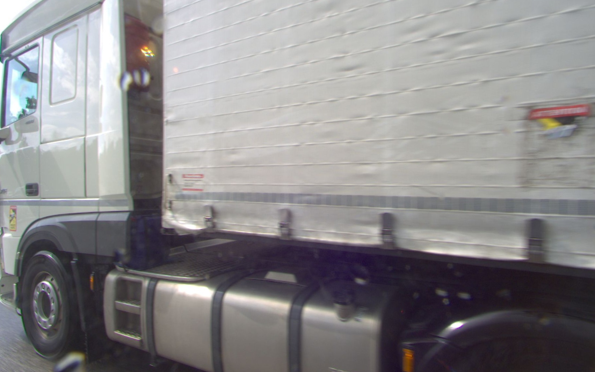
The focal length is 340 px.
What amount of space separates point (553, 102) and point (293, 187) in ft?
3.48

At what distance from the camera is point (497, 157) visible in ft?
4.09

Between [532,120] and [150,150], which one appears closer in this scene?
[532,120]

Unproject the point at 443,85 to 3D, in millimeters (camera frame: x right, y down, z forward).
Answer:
(547, -363, 1309)

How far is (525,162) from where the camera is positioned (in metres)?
1.21

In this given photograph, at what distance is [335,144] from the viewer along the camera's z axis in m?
1.60

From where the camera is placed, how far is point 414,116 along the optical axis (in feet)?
4.74

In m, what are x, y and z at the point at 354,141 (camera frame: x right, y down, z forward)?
(0.24, -0.19, 1.50)

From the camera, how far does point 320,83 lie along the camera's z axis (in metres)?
1.62

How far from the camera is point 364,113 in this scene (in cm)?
165

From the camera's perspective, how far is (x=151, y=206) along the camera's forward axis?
7.79 feet

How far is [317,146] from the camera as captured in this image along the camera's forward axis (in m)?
1.59

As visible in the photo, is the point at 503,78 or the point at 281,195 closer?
the point at 503,78

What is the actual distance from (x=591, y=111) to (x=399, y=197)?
708 mm

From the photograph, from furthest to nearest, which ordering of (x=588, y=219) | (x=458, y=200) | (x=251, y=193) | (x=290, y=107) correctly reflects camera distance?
(x=251, y=193)
(x=290, y=107)
(x=458, y=200)
(x=588, y=219)

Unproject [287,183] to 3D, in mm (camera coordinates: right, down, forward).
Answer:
(-54, -13, 1702)

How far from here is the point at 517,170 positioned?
50.8 inches

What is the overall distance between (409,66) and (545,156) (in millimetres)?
603

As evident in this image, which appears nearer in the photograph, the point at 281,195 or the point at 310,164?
the point at 310,164

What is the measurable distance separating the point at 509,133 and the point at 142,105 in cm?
221

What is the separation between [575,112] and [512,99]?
0.20 meters

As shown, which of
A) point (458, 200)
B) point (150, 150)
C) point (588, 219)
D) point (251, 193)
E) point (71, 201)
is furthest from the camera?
point (71, 201)

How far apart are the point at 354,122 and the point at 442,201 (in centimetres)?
51
